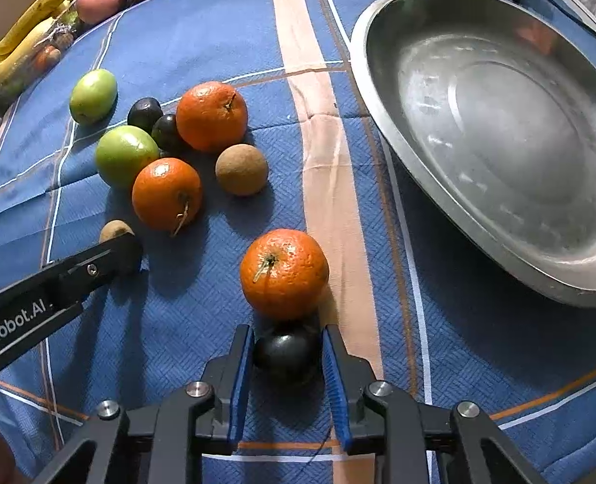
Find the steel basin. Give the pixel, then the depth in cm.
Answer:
(387,110), 12.0 cm

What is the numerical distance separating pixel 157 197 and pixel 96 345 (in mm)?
101

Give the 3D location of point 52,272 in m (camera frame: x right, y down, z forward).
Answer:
(-0.110, 0.012, 0.100)

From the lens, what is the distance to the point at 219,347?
0.132 metres

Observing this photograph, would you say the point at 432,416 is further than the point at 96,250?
No

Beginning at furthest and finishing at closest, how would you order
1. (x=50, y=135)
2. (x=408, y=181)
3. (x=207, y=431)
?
1. (x=50, y=135)
2. (x=408, y=181)
3. (x=207, y=431)

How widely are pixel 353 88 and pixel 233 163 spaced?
0.087 meters

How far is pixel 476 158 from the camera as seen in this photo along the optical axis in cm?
13.8

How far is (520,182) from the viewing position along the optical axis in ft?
0.430

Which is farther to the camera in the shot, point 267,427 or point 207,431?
point 267,427

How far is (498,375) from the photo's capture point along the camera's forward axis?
108mm

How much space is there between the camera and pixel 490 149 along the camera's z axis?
0.138 metres

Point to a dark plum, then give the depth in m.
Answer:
(287, 356), 0.109 m

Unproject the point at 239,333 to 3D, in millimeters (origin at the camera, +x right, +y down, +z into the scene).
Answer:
(-23, 36, 111)

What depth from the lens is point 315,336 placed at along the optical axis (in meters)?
0.118

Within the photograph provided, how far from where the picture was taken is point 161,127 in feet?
0.480

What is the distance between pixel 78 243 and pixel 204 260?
0.104 meters

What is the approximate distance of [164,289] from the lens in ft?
0.470

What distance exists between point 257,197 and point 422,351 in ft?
0.356
